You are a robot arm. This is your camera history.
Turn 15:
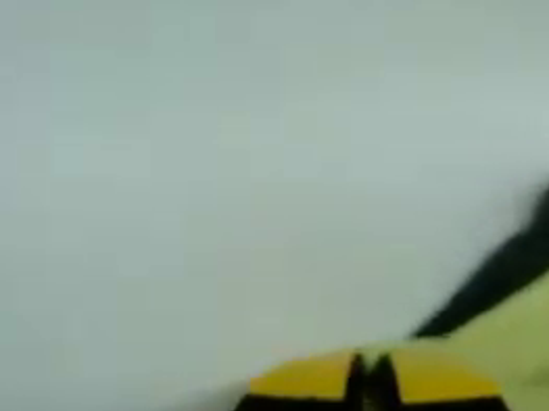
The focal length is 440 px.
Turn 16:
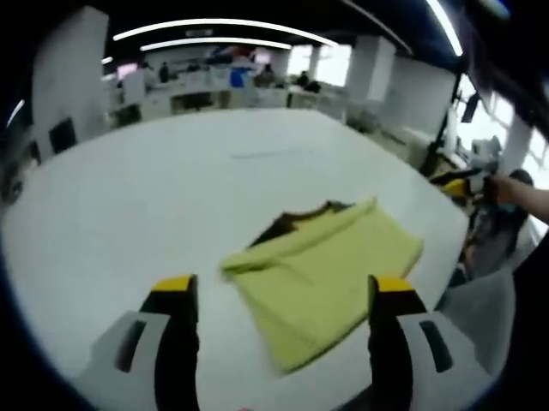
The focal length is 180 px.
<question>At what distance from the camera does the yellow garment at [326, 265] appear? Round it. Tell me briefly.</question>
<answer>27 cm, roughly.</answer>
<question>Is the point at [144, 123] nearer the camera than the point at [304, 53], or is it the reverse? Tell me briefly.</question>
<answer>The point at [144, 123], by the look of it.</answer>
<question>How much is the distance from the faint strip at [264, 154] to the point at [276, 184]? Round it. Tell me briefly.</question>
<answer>Straight line: 15 cm.</answer>
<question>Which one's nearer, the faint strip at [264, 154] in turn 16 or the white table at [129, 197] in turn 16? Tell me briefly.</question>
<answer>I'd say the white table.</answer>
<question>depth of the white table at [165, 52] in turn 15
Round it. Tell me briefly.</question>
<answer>Depth: 13 cm.</answer>
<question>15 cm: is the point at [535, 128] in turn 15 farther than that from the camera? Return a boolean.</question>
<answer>true</answer>
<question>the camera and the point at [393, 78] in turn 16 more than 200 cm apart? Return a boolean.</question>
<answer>true</answer>
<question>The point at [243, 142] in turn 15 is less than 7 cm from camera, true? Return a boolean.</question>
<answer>false</answer>
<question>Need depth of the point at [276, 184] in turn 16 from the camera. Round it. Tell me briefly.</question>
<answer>42 cm.</answer>
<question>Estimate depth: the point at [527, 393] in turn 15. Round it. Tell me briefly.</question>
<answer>Close to 14 cm.</answer>
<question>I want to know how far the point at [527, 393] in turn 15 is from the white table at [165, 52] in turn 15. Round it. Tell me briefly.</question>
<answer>~17 cm</answer>
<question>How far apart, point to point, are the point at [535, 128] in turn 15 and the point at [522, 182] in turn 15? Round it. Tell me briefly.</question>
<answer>Approximately 3 cm.</answer>
